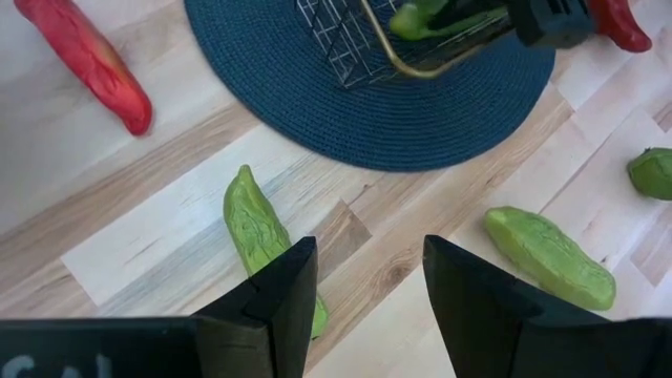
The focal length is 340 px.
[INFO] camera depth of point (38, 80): 25.4 cm
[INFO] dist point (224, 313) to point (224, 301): 0.5 cm
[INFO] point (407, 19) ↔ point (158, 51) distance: 21.1 cm
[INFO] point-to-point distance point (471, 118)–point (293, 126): 17.2 cm
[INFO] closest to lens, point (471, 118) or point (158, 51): Point (158, 51)
